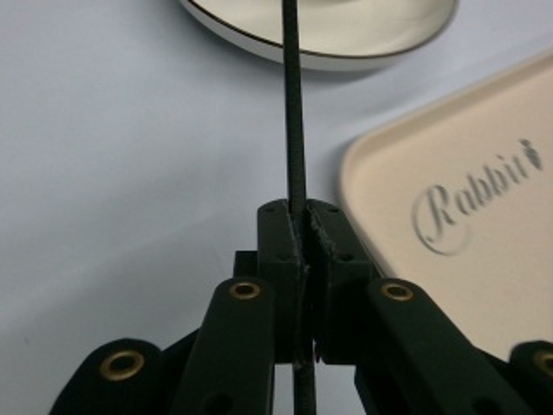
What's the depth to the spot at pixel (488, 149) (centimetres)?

21.4 cm

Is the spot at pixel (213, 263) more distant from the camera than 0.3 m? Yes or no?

no

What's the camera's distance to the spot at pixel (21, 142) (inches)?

6.5 in

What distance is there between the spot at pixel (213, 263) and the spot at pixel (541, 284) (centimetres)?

15.6 cm

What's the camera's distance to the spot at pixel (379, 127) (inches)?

7.7 in

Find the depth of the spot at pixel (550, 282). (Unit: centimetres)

18.3 cm

